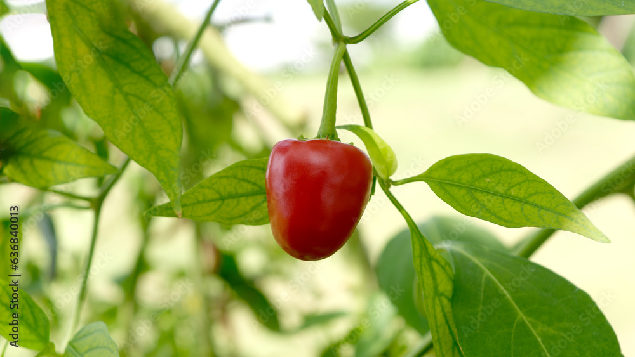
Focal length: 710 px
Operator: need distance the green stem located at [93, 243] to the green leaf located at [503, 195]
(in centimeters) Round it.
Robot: About 13cm.
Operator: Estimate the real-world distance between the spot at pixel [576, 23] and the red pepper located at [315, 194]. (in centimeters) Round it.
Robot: About 10cm.
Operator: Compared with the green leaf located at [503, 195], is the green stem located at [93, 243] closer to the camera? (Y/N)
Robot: N.
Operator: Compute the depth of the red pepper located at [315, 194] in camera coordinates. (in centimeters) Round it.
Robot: About 18cm.
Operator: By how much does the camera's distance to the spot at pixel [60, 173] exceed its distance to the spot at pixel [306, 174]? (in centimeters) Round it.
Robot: About 4cm.
